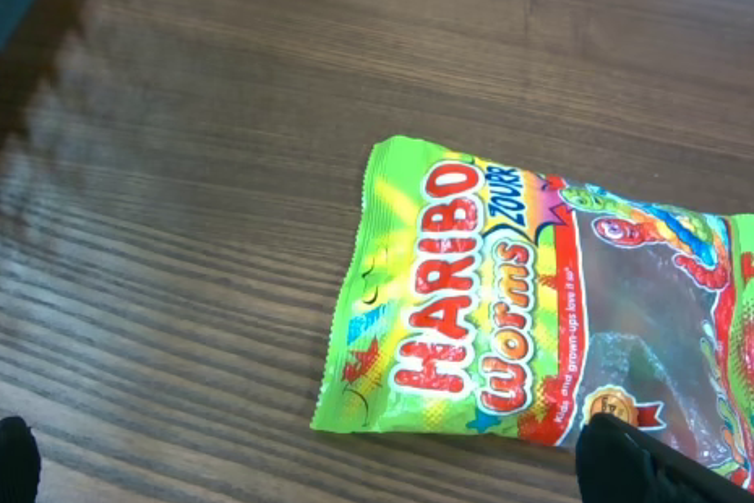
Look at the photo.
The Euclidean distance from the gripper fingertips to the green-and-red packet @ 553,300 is 125 millimetres.
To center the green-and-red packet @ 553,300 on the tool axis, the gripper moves 86 millimetres right and 22 millimetres down.
